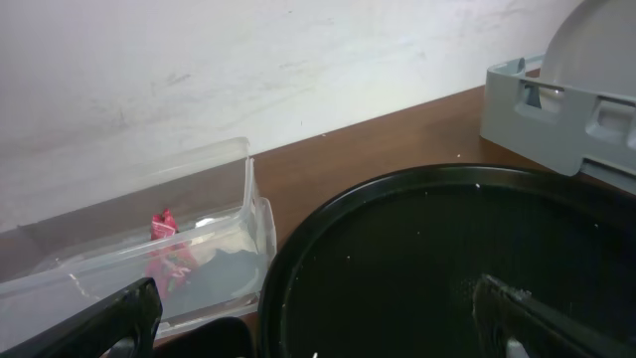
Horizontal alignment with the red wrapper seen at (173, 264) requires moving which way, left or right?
Hmm, left.
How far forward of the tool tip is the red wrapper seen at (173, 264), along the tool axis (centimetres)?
That'd be 13.9 centimetres.
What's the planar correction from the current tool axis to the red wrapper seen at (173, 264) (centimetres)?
Go 12.1 centimetres to the left and 10.9 centimetres down.
